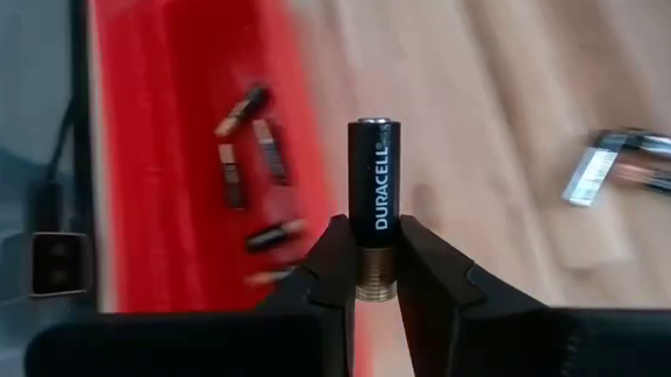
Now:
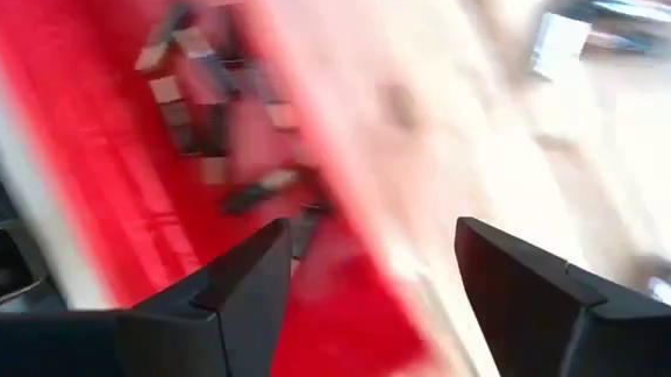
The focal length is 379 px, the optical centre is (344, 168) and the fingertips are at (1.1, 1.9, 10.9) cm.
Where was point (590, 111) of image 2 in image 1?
[616, 240]
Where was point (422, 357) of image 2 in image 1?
out of view
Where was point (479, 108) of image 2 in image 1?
[502, 218]
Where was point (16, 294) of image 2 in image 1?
[66, 293]
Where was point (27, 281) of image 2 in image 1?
[75, 285]
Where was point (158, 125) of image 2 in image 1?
[215, 179]
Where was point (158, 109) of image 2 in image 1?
[221, 168]
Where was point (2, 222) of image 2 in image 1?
[79, 234]
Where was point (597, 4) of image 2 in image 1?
[634, 141]
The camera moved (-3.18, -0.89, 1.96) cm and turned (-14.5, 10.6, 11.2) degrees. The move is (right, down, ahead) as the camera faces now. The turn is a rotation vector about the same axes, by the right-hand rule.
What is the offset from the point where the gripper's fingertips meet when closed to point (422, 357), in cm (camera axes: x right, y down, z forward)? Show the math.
In image 1: out of view, so can't triangulate
Estimated depth ≈ 24.3 cm
Right of the camera = (x − centre x) × depth ÷ focal length = (422 − 344) × 24.3 ÷ 379 = 5.0 cm
Down from the camera = (y − centre y) × depth ÷ focal length = (357 − 168) × 24.3 ÷ 379 = 12.1 cm
From the fingertips = (right, down, depth) − fingertips = (5.0, 12.1, 24.3) − (1.1, 1.9, 10.9) = (3.9, 10.2, 13.4) cm
Between the fingers? no
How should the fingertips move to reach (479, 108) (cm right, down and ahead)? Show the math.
In image 1: (502, 218)
Lens distortion: small
With the camera's turn undone = (502, 218) rotated by (14.5, -10.6, -11.2) degrees = (423, 98)
Parallax in x = 423 − 479 = -56 px
Pixels from centre = 423 − 344 = 79 px
Depth = (focal length × move right − pixels from centre × move ahead) ÷ parallax = (379 × (-3.18) − 79 × 1.96) ÷ (-56) = (-1205.22 − 154.84) ÷ (-56) = -1360.06 ÷ (-56) = 24.3 cm
Right of the camera = (x − centre x) × depth ÷ focal length = (479 − 344) × 24.3 ÷ 379 = 8.7 cm
Down from the camera = (y − centre y) × depth ÷ focal length = (108 − 168) × 24.3 ÷ 379 = -3.8 cm
From the fingertips = (right, down, depth) − fingertips = (8.7, -3.8, 24.3) − (1.1, 1.9, 10.9) = (7.6, -5.7, 13.4) cm
Between the fingers? no
